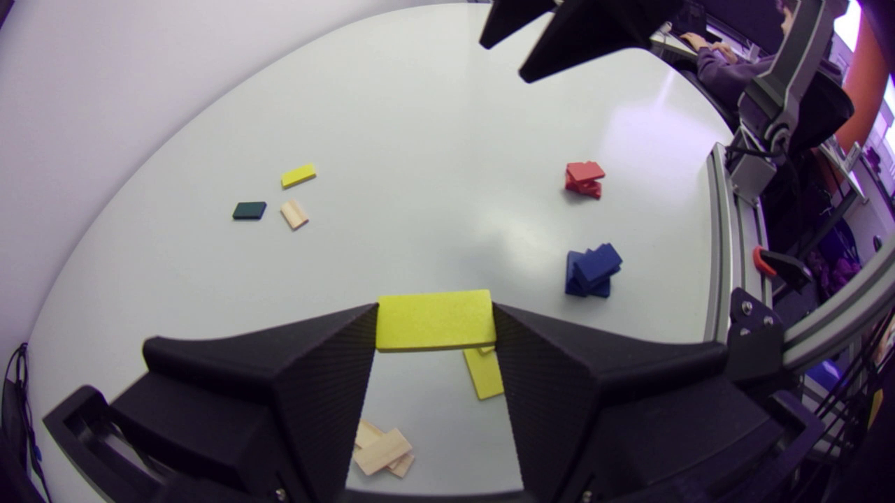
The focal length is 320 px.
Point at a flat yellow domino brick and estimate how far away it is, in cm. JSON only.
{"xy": [435, 321], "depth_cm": 13.1}
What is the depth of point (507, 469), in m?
0.17
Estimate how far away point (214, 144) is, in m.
0.42
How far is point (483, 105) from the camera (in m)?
0.42
